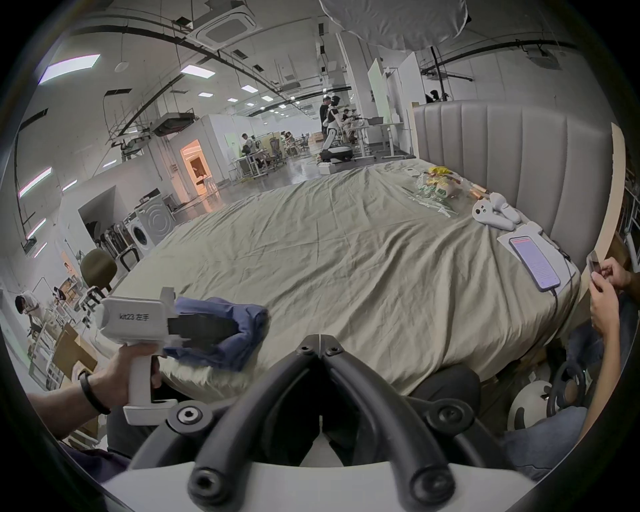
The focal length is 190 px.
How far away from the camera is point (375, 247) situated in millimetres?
426

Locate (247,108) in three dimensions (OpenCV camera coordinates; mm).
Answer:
(-2780, -5668, 5465)

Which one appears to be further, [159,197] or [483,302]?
[159,197]

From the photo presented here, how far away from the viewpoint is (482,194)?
1.571ft

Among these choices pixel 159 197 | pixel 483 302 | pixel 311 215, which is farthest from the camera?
pixel 159 197

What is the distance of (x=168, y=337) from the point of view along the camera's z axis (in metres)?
0.209

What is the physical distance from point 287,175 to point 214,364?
4.555 m

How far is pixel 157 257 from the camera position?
82.1cm

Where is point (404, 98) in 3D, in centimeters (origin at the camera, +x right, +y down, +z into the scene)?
(145.9, -272.6, 229.1)

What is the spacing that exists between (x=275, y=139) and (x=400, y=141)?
4.191 m

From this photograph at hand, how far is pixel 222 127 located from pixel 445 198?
26.096 ft

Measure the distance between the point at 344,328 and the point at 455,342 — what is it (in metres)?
0.173

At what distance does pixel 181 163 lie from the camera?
5.581 meters

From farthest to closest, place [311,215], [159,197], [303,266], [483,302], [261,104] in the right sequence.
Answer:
1. [261,104]
2. [159,197]
3. [311,215]
4. [303,266]
5. [483,302]

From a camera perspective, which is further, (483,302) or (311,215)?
(311,215)

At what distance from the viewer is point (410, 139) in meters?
2.771

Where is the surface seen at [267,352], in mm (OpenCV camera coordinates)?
(-86, 158, 279)

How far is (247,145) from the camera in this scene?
542.0 centimetres

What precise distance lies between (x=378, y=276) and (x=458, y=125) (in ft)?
2.482

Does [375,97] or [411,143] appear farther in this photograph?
[375,97]

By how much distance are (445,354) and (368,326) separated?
0.411ft

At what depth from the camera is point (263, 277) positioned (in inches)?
17.23

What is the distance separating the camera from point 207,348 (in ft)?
0.778
